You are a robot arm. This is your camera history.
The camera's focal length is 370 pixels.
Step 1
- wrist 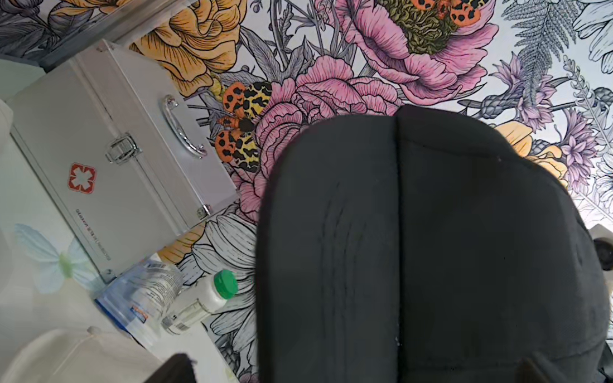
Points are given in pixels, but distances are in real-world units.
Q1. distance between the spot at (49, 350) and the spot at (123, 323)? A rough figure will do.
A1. The straight-line distance between the spot at (49, 350) and the spot at (123, 323) is 16 cm.

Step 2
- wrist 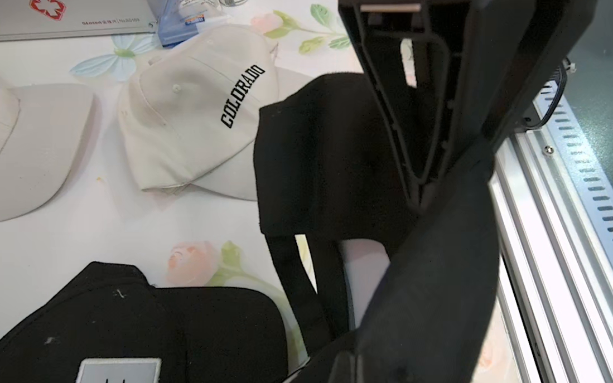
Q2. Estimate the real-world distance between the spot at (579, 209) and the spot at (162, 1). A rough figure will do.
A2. The segment joining the spot at (579, 209) and the spot at (162, 1) has a length of 59 cm.

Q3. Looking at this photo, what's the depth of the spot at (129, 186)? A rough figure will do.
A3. Measured from the camera, the spot at (129, 186) is 43 cm away.

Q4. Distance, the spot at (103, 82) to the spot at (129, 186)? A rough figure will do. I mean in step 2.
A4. The estimated distance from the spot at (129, 186) to the spot at (103, 82) is 16 cm.

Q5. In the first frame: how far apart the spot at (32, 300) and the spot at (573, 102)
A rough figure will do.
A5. Between the spot at (32, 300) and the spot at (573, 102), the distance is 84 cm.

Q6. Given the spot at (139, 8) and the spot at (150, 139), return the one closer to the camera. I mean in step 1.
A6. Comparing how far the spot at (139, 8) and the spot at (150, 139) are from the camera, the nearer is the spot at (150, 139).

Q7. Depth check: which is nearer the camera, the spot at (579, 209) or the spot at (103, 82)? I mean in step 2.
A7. Comparing the spot at (579, 209) and the spot at (103, 82), the smaller distance from the camera belongs to the spot at (579, 209).

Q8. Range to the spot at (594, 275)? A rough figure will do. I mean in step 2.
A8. The camera is separated from the spot at (594, 275) by 32 cm.

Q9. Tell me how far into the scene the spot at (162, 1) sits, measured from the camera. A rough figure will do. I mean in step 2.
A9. In camera coordinates, the spot at (162, 1) has a depth of 55 cm.

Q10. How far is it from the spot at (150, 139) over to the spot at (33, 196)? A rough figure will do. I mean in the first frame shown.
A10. distance from the spot at (150, 139) to the spot at (33, 196) is roughly 15 cm

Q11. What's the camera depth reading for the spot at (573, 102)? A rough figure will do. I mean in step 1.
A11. The spot at (573, 102) appears at a camera distance of 62 cm.

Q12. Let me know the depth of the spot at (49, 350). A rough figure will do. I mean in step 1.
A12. The camera is separated from the spot at (49, 350) by 37 cm.

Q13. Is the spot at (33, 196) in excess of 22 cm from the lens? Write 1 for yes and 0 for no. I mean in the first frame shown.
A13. 1

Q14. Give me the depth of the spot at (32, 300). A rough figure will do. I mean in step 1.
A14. The z-distance from the camera to the spot at (32, 300) is 45 cm.

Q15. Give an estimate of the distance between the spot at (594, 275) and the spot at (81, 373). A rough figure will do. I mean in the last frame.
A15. From the spot at (594, 275) to the spot at (81, 373) it is 42 cm.

